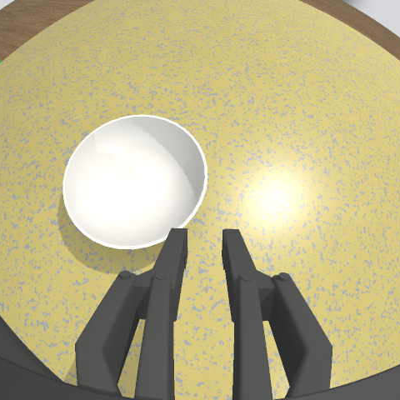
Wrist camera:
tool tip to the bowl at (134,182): 0.170 meters
